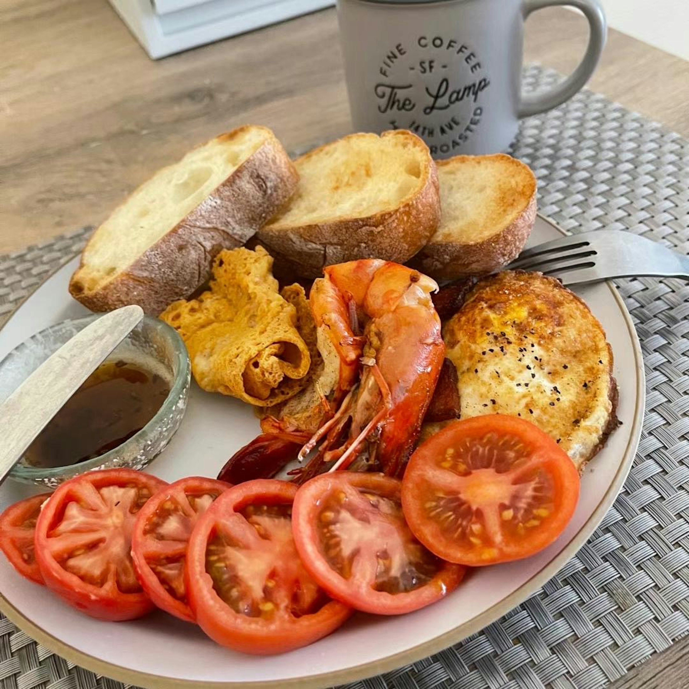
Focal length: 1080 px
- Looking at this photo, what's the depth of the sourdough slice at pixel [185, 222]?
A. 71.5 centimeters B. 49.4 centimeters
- B
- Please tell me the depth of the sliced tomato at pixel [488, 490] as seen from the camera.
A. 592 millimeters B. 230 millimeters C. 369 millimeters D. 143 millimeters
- C
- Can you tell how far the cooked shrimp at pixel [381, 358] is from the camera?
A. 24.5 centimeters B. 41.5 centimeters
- B
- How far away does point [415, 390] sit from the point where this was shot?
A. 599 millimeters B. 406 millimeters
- B
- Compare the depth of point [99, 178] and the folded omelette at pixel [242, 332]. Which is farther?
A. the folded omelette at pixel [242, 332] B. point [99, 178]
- B
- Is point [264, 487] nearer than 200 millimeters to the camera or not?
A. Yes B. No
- B
